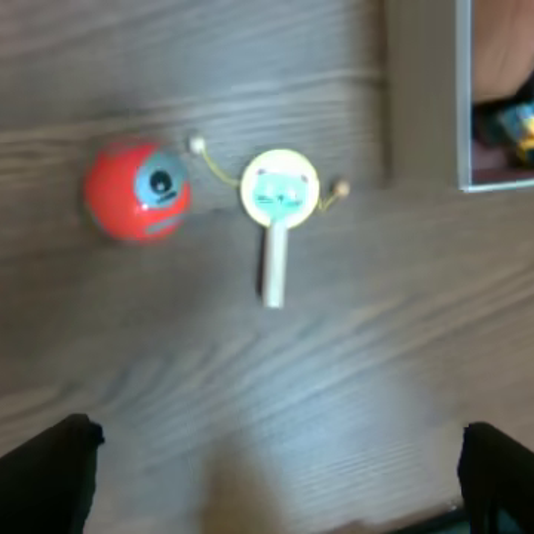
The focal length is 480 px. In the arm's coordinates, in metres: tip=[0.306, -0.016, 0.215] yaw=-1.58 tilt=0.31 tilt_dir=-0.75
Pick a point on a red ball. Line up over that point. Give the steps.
Red ball: at (135, 184)
Where the gripper would land: (205, 238)
Gap right in the picture ≈ -0.038 m
Gap up in the picture ≈ 0.039 m
Picture right, in the arm's axes = (cos(yaw), sin(yaw)) = (cos(-1.58), sin(-1.58)) = (-0.009, -1.000)
Picture up, in the arm's axes = (-sin(yaw), cos(yaw)) = (1.000, -0.009)
Move = gap right * picture right + gap up * picture up = -0.038 * (-0.009, -1.000) + 0.039 * (1.000, -0.009) = (0.039, 0.038) m
Target = tip + move = (0.306, -0.016) + (0.039, 0.038) = (0.345, 0.022) m
Distance to move = sqrt(0.039^2 + 0.038^2) = 0.054 m
Lined up before moving (within 0.02 m)? 0.054 >= 0.02, so no
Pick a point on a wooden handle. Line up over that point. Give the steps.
Wooden handle: at (276, 232)
Where the gripper would land: (205, 238)
Gap right in the picture ≈ 0.045 m
Gap up in the picture ≈ 0.005 m
Picture right, in the arm's axes = (cos(yaw), sin(yaw)) = (cos(-1.58), sin(-1.58)) = (-0.009, -1.000)
Picture up, in the arm's axes = (-sin(yaw), cos(yaw)) = (1.000, -0.009)
Move = gap right * picture right + gap up * picture up = 0.045 * (-0.009, -1.000) + 0.005 * (1.000, -0.009) = (0.005, -0.045) m
Target = tip + move = (0.306, -0.016) + (0.005, -0.045) = (0.311, -0.061) m
Distance to move = sqrt(0.005^2 + (-0.045)^2) = 0.045 m
Lined up before moving (within 0.02 m)? 0.045 >= 0.02, so no
